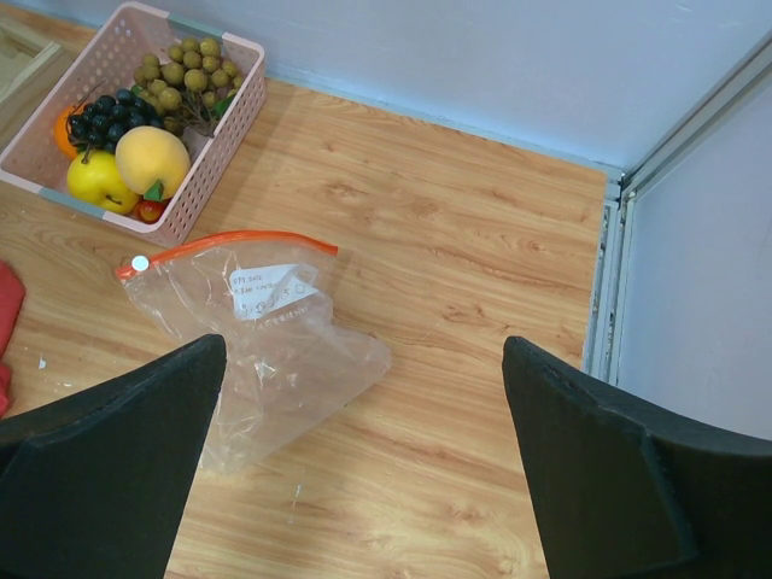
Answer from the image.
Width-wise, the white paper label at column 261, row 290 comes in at 4.5 centimeters.
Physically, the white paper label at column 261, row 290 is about 8.5 centimeters in length.
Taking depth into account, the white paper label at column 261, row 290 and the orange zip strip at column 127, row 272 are 13.9 centimeters apart.
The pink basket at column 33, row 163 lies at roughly 57.0 centimeters from the camera.
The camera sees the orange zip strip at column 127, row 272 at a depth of 47.8 centimeters.
